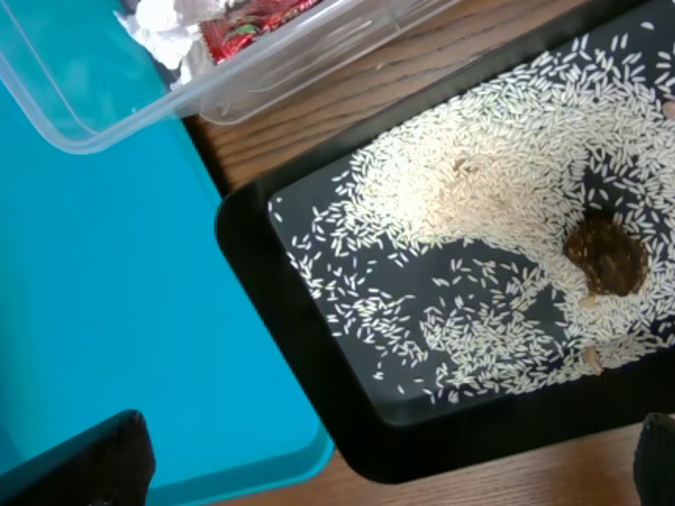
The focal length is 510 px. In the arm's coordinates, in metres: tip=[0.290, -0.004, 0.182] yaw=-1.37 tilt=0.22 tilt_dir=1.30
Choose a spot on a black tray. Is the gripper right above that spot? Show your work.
Black tray: pixel (400, 445)
Going straight down, the gripper lands at: (461, 209)
Offset right in the image ≈ -0.029 m
Offset up in the image ≈ -0.148 m
Image right, in the arm's axes = (cos(yaw), sin(yaw)) = (cos(-1.37), sin(-1.37)) = (0.199, -0.980)
Image up, in the arm's axes = (-sin(yaw), cos(yaw)) = (0.980, 0.199)
Move = offset right × image right + offset up × image up = -0.029 × (0.199, -0.980) + (-0.148) × (0.980, 0.199) = (-0.151, -0.001) m
Target = tip + move = (0.290, -0.004) + (-0.151, -0.001) = (0.139, -0.005) m
Distance to move = √((-0.151)² + (-0.001)²) = 0.151 m
Lined up (within 0.02 m)? 0.151 ≥ 0.02, so no
